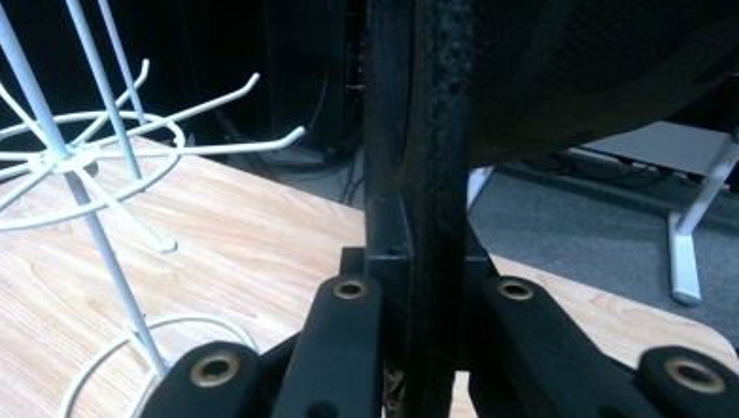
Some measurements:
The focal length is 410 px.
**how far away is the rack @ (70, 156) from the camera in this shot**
~0.181 m.

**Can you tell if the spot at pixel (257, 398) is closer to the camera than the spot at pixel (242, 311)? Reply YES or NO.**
YES.

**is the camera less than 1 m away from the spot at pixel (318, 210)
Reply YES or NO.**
YES.

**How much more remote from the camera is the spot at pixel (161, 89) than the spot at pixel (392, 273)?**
~1.244 m.

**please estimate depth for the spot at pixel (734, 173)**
~1.650 m.

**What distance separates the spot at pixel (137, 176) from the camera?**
~0.167 m.

